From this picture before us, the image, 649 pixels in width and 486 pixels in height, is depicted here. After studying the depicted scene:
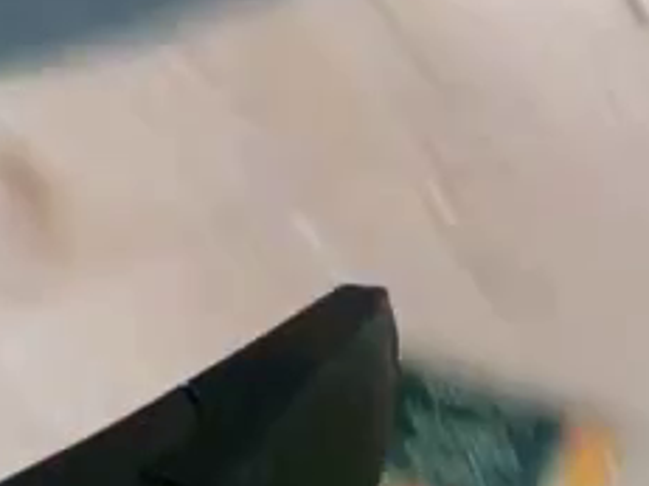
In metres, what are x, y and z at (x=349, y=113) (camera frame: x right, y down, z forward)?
(0.006, -0.027, 0.195)

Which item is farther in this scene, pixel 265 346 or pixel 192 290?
pixel 192 290

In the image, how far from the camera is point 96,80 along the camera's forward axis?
8.01 inches

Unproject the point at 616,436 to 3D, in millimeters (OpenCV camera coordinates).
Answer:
(64, 43, 197)

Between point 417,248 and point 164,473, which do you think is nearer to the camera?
point 164,473

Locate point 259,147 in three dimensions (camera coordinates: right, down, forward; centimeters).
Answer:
(-1.3, -2.0, 20.0)

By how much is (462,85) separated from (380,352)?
10.4 centimetres

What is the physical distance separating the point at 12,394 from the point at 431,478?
0.300 feet

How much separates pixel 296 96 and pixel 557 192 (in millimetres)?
59

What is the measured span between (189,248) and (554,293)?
0.079m

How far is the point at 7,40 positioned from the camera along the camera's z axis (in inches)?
7.95

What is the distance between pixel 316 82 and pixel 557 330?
7.4 centimetres

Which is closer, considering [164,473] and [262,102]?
[164,473]

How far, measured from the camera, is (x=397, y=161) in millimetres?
195

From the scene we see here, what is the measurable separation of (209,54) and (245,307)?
0.178 ft

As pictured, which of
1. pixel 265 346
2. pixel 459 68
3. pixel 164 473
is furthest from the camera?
pixel 459 68

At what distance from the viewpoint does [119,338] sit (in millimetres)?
212

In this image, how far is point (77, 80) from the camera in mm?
204

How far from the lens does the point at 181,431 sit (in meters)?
0.072

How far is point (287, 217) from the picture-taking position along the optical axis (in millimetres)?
202

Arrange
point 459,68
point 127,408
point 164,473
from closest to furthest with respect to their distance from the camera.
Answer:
point 164,473
point 459,68
point 127,408

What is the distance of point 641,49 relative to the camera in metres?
0.182

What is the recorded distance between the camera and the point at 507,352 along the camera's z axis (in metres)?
0.198
